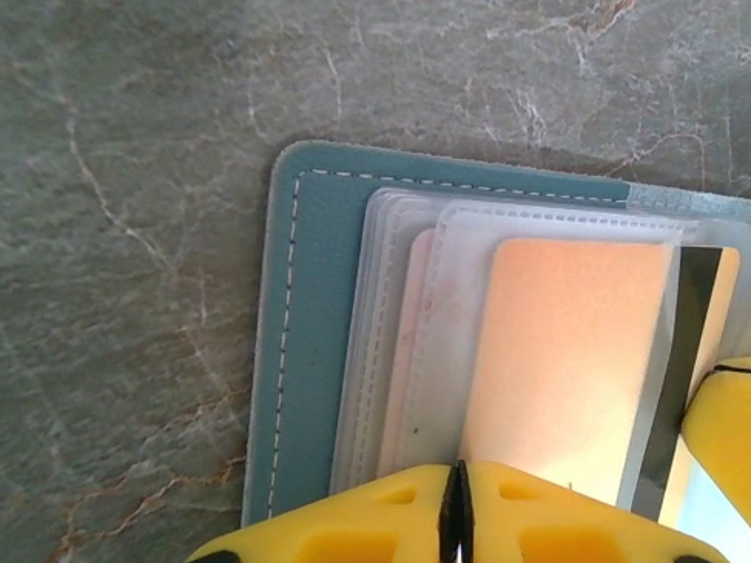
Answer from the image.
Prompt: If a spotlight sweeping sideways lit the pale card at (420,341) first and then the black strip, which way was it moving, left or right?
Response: right

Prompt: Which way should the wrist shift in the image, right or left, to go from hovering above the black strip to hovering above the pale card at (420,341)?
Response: left

